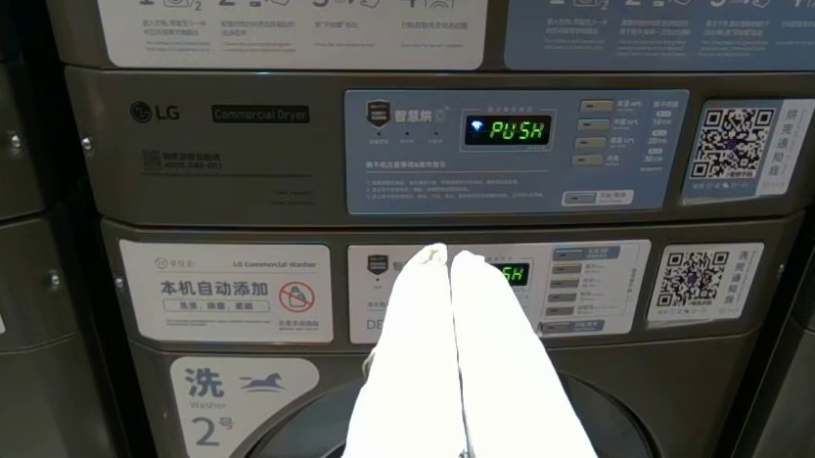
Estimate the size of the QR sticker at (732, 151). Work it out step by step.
Actual span ~ 6.2 cm
Endpoints: (732, 179), (734, 108)
Span in the image = sqrt((734 - 732)**2 + (179 - 108)**2) = 71 px
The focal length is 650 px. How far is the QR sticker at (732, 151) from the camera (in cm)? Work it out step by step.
Depth = focal length * actual span / span in the image = 650 * 6.2 / 71 = 56.8 cm
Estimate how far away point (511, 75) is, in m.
0.503
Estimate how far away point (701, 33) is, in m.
0.499
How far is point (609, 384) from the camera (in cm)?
68.3
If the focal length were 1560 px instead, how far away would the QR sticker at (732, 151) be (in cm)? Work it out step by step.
Depth = focal length * actual span / span in the image = 1560 * 6.2 / 71 = 136.2 cm
